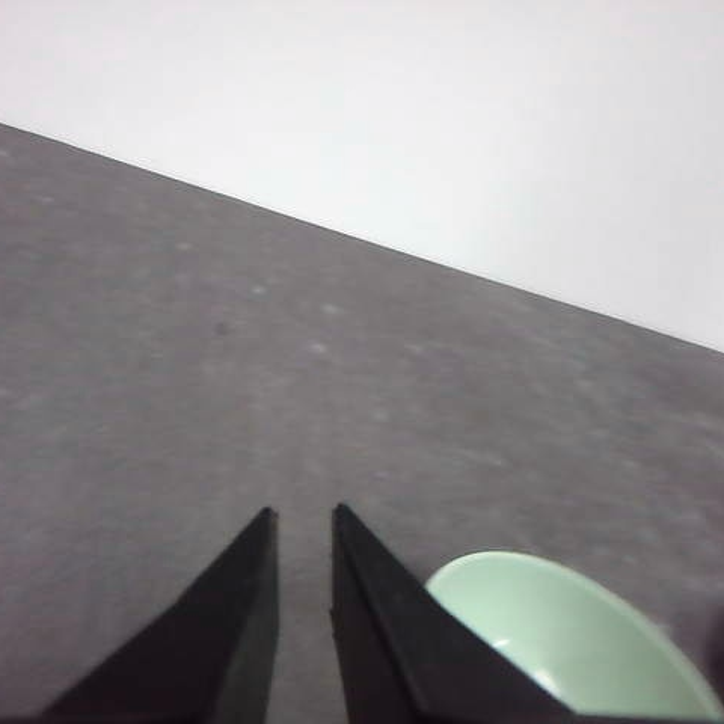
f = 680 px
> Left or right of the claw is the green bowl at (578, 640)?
right
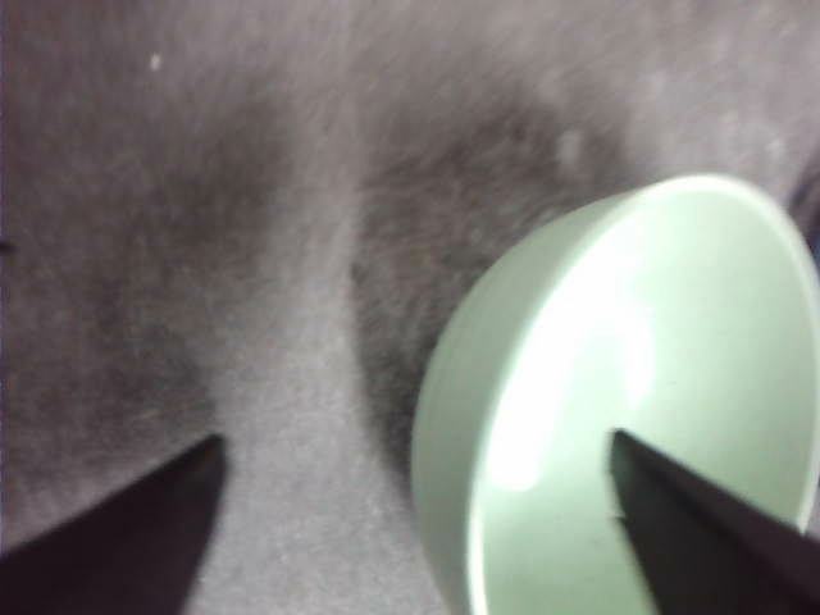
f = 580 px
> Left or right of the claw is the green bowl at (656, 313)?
right
